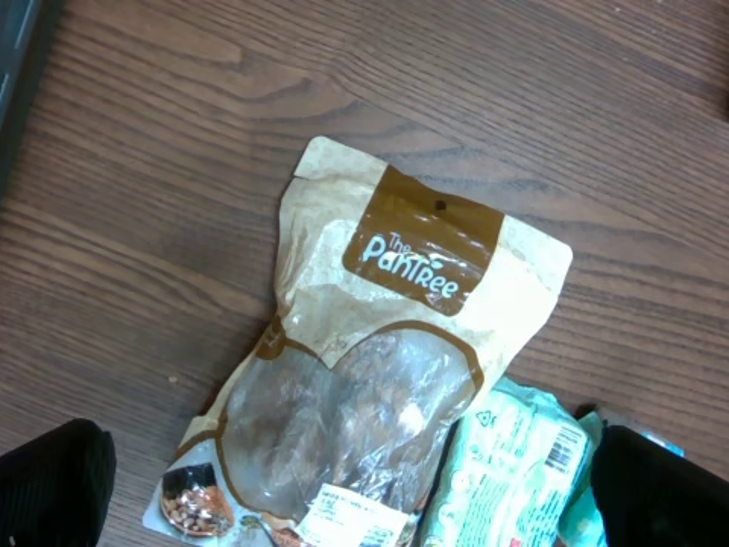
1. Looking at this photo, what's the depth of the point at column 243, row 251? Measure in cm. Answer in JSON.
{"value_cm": 27.1}
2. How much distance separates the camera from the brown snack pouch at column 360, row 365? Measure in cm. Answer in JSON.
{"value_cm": 24.3}
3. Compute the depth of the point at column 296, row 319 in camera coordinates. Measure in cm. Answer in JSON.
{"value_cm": 23.9}
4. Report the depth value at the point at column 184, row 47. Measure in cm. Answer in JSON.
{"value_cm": 26.2}
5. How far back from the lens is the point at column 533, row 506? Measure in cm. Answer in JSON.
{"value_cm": 27.4}
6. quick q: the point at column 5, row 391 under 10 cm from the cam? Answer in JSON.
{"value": false}
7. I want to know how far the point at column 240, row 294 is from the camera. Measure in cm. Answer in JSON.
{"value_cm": 27.2}
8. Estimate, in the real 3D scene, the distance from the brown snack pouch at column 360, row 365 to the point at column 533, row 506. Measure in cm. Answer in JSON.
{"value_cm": 13.0}
